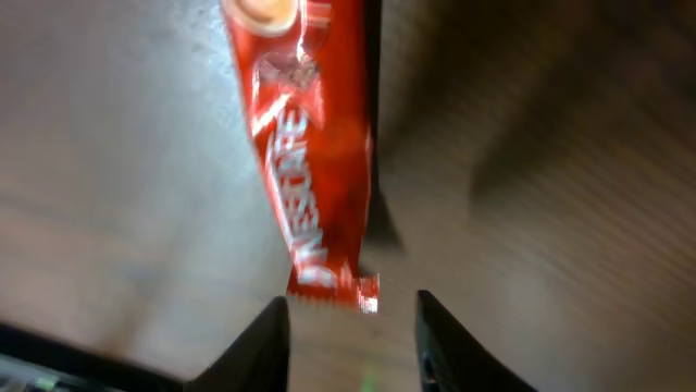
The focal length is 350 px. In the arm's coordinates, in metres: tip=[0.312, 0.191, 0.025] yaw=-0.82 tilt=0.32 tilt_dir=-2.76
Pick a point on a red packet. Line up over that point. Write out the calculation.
Red packet: at (298, 39)
Spot straight below the gripper: (351, 270)
Offset right in the picture ≈ -0.012 m
Offset up in the picture ≈ 0.066 m
Picture right, in the arm's axes = (cos(yaw), sin(yaw)) = (cos(-0.82), sin(-0.82)) = (0.682, -0.731)
Picture up, in the arm's axes = (-sin(yaw), cos(yaw)) = (0.731, 0.682)
Move = offset right × picture right + offset up × picture up = -0.012 × (0.682, -0.731) + 0.066 × (0.731, 0.682) = (0.040, 0.054) m
Target = tip + move = (0.312, 0.191) + (0.040, 0.054) = (0.352, 0.245) m
Length of the move = √(0.040² + 0.054²) = 0.067 m
Lined up before the move (within 0.02 m)? 0.067 ≥ 0.02, so no
